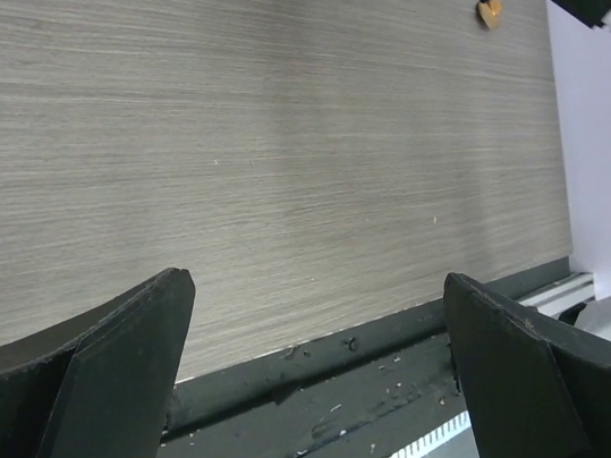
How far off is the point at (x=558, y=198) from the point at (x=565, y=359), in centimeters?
Close to 73.3 cm.
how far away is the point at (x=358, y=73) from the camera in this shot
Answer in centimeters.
47.3 cm, roughly.
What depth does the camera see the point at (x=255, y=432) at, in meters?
The camera is 0.392 m from the point at (x=255, y=432).
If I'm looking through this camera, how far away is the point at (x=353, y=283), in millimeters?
That's 459 mm.
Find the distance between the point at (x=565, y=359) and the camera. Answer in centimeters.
Around 7.3 cm.
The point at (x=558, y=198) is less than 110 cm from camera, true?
Yes
